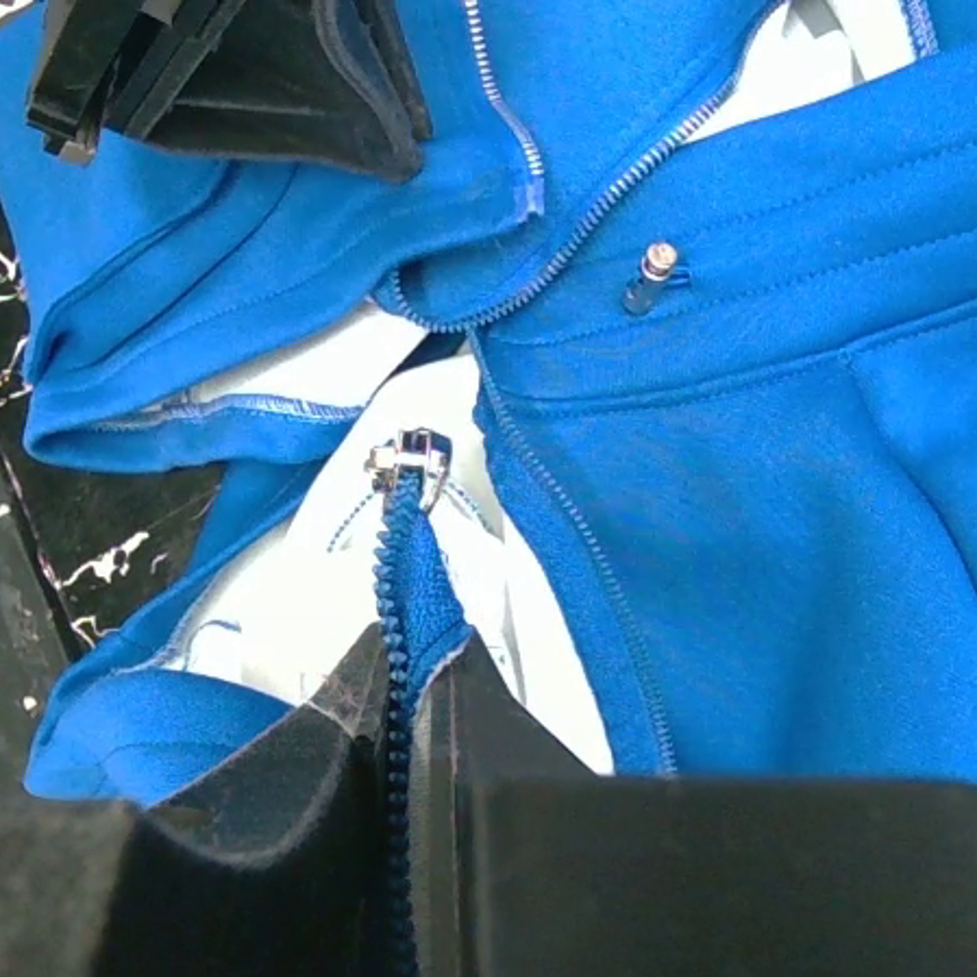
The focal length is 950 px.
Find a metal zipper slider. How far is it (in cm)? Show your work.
Position in the image: (660, 255)
Opposite edges: (632, 315), (670, 243)
Apparent size = √((670 − 632)² + (315 − 243)²) = 81 px
Real size ≈ 2.3 cm
Depth = focal length × real size / apparent size = 950 × 2.3 / 81 = 27.0 cm
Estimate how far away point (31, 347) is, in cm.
31.2
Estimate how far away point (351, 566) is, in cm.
27.8
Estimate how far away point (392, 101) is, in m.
0.235
